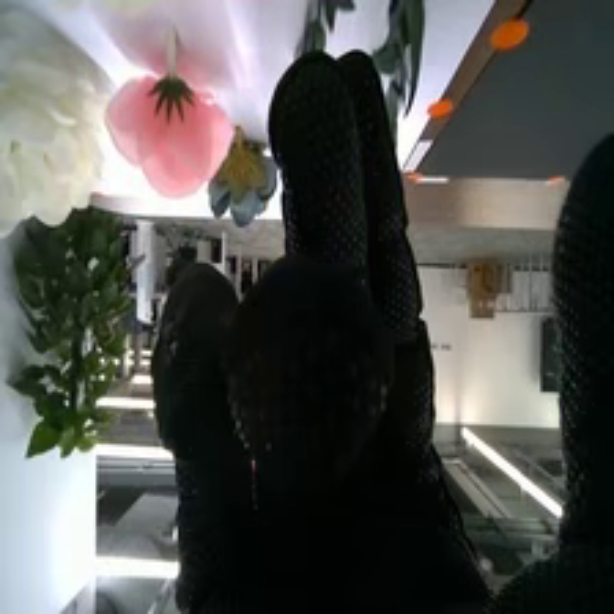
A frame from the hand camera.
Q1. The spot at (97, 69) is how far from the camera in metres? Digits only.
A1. 0.157

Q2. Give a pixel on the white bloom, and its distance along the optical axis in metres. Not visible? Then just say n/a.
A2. (45, 121), 0.145 m

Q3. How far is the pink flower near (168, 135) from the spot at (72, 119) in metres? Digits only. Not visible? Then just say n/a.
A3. 0.056

